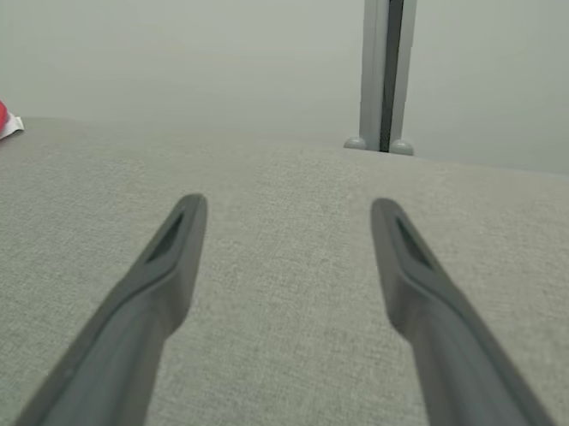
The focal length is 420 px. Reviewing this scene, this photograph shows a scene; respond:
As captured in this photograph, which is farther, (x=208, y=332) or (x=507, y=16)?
(x=507, y=16)

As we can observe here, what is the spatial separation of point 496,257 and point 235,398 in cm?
17.7

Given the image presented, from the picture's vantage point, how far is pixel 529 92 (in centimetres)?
58.1

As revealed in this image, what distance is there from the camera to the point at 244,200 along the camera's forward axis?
32.8 cm

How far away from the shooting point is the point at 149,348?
73 millimetres

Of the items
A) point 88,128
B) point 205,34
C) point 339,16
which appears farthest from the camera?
point 205,34

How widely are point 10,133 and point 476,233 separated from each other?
0.507 m

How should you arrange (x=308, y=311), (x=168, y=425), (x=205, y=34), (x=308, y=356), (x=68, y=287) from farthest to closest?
1. (x=205, y=34)
2. (x=68, y=287)
3. (x=308, y=311)
4. (x=308, y=356)
5. (x=168, y=425)

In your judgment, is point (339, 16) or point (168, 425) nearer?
point (168, 425)

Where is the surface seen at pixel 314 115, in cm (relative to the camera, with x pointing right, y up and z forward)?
(5.2, 16.8, 70.8)

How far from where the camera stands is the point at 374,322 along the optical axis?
0.223m

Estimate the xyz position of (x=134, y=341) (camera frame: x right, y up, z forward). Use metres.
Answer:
(-0.024, -0.021, 0.070)

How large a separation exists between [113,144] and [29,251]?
0.184 metres

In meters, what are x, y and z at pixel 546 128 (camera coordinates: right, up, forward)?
(0.387, 0.125, 0.600)

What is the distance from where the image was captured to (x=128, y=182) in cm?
36.3

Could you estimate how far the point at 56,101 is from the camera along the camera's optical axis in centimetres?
88.7

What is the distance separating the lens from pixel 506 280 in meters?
0.244

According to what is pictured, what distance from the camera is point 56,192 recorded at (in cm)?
35.6

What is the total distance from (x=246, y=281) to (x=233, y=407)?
7.6cm

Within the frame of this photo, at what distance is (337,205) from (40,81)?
83.2cm

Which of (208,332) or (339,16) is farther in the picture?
(339,16)

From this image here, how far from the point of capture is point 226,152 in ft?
1.362
